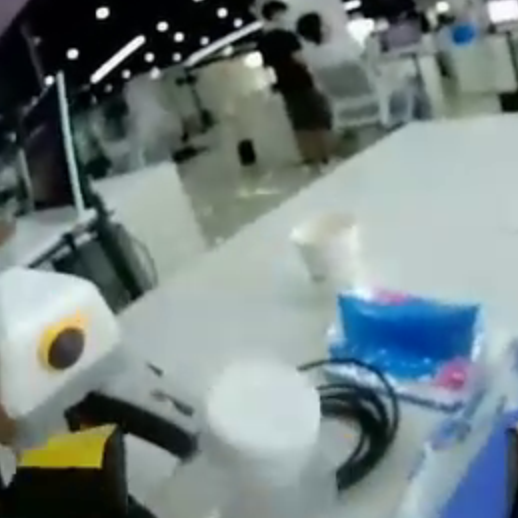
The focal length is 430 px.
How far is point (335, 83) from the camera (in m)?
2.823
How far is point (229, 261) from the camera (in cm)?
63.8
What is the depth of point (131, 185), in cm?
192.6
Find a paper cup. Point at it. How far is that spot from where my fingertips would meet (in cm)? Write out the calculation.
Where the fingertips would meet: at (347, 422), depth ≈ 12.8 cm
Paper cup: at (329, 243), depth ≈ 40.1 cm
Forward = object depth − fingertip depth = 40.1 − 12.8 = 27.3 cm
Right of the fingertips ≈ 0.4 cm
Down from the fingertips ≈ -6.2 cm
Distance = √(forward² + right² + down²) = √(27.3² + 0.4² + (-6.2)²) = 28.0 cm
